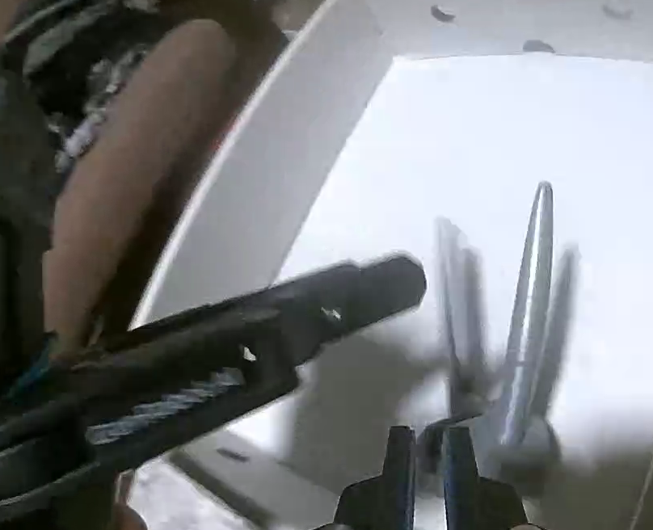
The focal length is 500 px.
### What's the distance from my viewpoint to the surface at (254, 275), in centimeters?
39 centimeters

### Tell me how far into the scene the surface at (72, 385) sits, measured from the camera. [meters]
0.09 meters

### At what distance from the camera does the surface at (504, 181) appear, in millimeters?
330 millimeters

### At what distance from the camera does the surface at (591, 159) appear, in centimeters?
30 centimeters

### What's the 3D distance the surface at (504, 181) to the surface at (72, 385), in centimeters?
31 centimeters

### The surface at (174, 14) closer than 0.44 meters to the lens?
no

